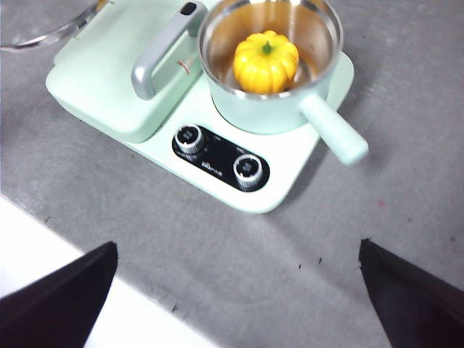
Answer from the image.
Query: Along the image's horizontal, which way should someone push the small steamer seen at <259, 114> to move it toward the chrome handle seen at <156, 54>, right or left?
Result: left
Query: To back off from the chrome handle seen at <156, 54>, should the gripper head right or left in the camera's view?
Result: right
